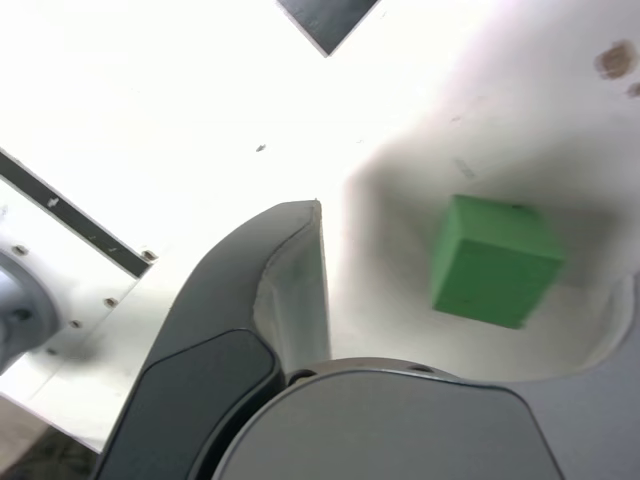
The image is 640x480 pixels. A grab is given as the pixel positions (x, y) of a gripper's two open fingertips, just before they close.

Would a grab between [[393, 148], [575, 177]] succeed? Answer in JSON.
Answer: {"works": false, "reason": "misses"}

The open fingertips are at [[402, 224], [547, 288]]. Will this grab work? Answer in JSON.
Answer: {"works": true}

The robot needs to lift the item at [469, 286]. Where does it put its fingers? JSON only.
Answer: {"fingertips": [[404, 231], [569, 253]]}

